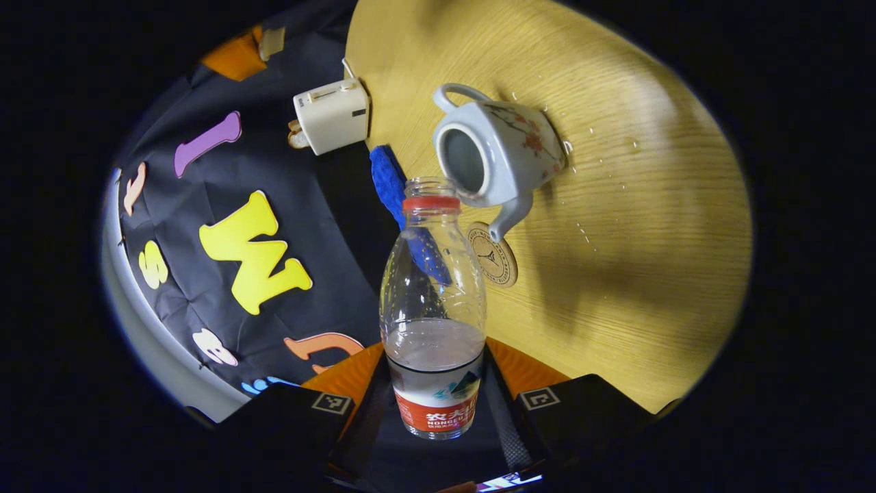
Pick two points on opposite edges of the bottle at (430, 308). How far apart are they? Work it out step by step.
Real size ≈ 5.2 cm
Edge pixels: (380, 308), (485, 308)
Size in pixels = 485 − 380 = 105 px
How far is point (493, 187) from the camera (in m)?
0.128
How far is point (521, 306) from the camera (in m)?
0.331
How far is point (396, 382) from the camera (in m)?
0.099
